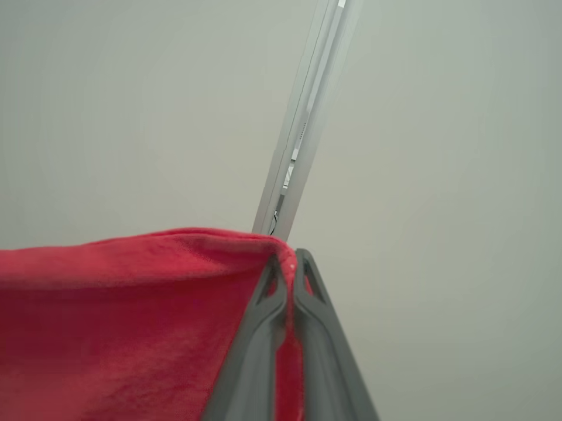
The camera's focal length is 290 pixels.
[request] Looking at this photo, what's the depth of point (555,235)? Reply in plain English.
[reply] It's about 20.8 in away.
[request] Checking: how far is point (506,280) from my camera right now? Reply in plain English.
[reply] It's about 21.7 in away.
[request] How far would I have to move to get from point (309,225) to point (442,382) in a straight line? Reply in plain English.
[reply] Roughly 16.9 in in a straight line.
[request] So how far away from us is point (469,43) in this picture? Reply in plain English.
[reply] That's 20.5 in.
